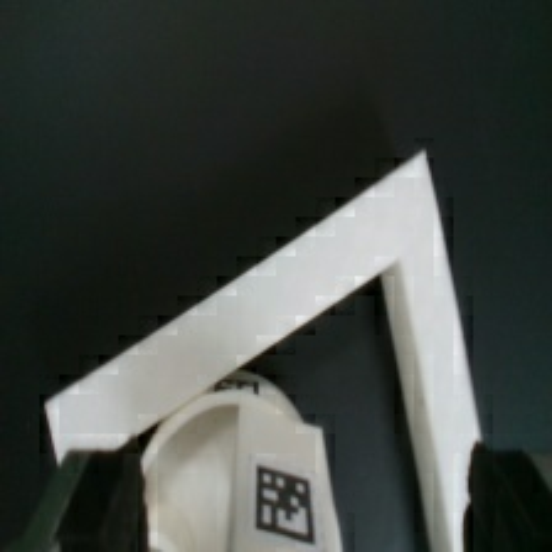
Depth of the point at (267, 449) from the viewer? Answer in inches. 5.8
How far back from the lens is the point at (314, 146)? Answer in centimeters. 19.6
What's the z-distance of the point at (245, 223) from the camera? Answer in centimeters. 19.4
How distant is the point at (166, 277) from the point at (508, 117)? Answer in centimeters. 18.2
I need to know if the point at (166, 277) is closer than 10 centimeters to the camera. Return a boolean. False
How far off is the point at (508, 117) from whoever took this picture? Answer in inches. 8.0
